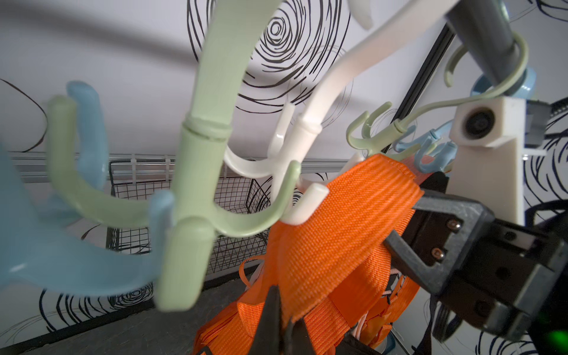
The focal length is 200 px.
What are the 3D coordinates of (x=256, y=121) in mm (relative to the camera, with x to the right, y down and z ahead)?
(-58, -122, 442)

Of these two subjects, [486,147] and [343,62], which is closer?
[343,62]

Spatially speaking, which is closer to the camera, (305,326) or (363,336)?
(305,326)

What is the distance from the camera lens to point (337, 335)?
0.177m

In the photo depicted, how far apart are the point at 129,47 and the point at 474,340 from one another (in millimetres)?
1008

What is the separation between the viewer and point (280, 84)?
1.377 ft

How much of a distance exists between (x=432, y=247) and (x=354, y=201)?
0.078 meters

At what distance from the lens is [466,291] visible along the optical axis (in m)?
0.122

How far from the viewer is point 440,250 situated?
132mm

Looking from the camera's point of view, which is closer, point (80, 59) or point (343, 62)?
point (343, 62)

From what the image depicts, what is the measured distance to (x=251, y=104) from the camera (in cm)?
41.4

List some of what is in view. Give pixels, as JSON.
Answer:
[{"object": "white hook", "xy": [307, 138]}]

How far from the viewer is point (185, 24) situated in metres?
0.292

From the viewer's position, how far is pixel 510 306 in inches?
4.33

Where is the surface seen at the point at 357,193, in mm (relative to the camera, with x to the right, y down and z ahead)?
(42, 7, 111)

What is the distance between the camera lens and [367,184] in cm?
11.4

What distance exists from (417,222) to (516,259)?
5.0 cm

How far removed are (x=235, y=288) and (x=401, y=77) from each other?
31.96 inches
